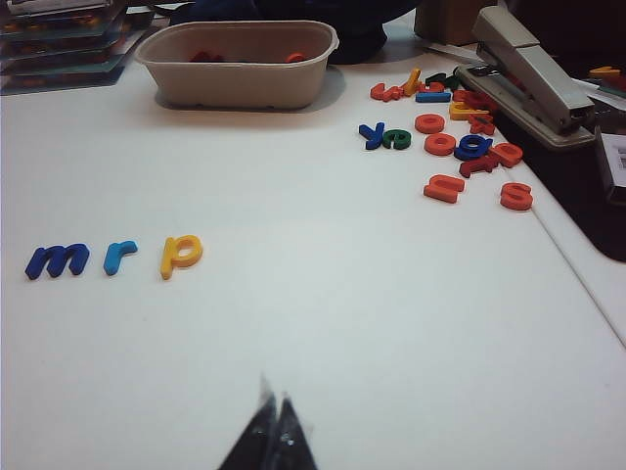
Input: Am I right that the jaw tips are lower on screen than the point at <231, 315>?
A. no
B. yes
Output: B.
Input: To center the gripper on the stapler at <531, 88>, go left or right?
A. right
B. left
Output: A.
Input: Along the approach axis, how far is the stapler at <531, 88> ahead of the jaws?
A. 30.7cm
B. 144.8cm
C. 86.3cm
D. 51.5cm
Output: A.
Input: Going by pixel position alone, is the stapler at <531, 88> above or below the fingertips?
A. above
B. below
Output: A.
